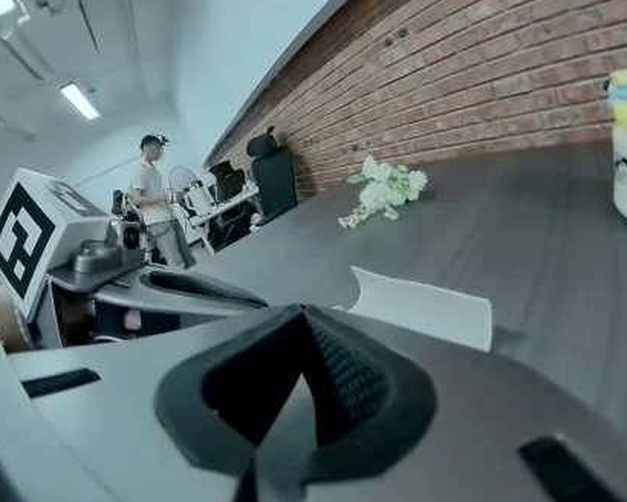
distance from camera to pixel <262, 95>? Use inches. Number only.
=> 54.5
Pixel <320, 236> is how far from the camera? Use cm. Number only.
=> 53.0
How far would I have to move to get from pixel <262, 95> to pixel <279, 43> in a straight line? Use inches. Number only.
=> 25.0
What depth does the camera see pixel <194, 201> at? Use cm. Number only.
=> 187.9
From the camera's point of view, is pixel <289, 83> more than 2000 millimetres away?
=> No.
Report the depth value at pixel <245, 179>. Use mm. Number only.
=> 2551
